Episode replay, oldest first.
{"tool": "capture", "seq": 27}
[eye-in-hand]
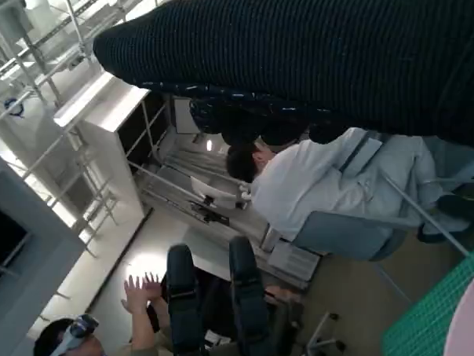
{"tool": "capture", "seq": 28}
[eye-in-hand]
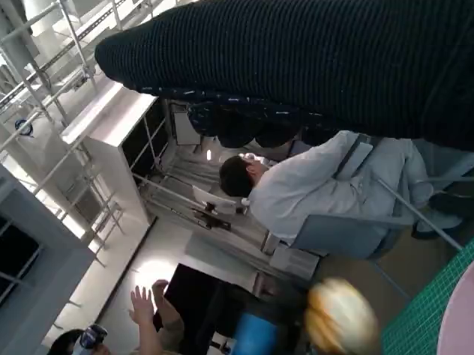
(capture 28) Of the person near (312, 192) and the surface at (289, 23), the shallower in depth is the surface at (289, 23).
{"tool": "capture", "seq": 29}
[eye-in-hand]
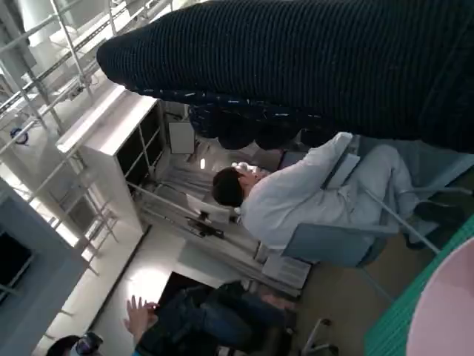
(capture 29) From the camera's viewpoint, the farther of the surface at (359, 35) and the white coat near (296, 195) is the white coat near (296, 195).
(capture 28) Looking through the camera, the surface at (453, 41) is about 5.2 cm away.
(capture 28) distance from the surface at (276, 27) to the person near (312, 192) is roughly 104.3 cm
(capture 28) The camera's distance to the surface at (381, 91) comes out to 6.1 cm.
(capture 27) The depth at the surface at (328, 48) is 7.1 cm.
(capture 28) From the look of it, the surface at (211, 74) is 7.3 cm from the camera.
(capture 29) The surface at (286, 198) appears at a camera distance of 111.5 cm.
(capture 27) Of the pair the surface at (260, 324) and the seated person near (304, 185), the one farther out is the seated person near (304, 185).
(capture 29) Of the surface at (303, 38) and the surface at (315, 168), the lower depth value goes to the surface at (303, 38).
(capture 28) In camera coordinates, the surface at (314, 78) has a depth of 6.5 cm.
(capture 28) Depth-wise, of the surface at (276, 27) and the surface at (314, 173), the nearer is the surface at (276, 27).
